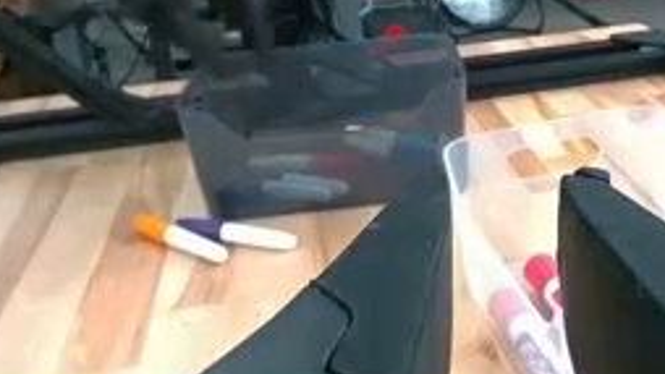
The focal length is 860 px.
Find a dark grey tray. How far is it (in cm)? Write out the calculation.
Position in the image: (312, 126)
Edges: (190, 144), (463, 108)
Size in pixels = √((463 − 190)² + (144 − 108)²) = 275 px
Actual size ≈ 17.7 cm
Distance from the camera = focal length × actual size ÷ size in pixels = 860 × 17.7 ÷ 275 = 55.4 cm
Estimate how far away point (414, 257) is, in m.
0.08
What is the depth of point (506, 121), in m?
0.71
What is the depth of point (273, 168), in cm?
55.7
